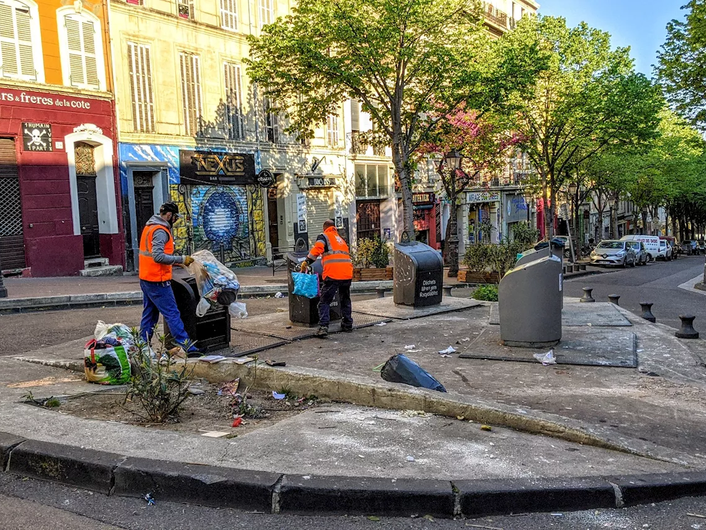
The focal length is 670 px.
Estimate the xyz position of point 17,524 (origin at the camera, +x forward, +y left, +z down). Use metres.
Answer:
(3.34, 1.70, 1.31)

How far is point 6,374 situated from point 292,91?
14058 mm

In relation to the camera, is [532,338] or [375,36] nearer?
[532,338]

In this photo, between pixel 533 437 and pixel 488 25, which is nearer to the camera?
pixel 533 437

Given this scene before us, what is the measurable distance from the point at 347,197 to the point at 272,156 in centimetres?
519

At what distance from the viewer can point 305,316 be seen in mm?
9132

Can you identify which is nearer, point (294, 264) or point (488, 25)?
point (294, 264)

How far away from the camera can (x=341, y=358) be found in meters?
7.26

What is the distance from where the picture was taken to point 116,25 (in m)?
19.6

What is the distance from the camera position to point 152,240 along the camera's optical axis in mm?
6715

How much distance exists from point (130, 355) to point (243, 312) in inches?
62.7

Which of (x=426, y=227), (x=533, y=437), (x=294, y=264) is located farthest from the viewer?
(x=426, y=227)

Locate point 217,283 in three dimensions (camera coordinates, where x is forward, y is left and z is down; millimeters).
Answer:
(6842, 1397, 192)

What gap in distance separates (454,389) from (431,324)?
3.74m

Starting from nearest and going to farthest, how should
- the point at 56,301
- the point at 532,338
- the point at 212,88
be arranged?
1. the point at 532,338
2. the point at 56,301
3. the point at 212,88

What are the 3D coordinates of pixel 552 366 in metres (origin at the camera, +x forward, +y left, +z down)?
(6.92, -2.07, 1.05)

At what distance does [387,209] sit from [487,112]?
1176cm

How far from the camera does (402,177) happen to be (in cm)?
1904

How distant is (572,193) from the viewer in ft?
115

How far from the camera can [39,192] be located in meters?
17.5

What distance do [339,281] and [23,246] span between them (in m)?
12.1

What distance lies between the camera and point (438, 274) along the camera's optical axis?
11.4m

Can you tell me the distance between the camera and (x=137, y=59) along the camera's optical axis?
799 inches
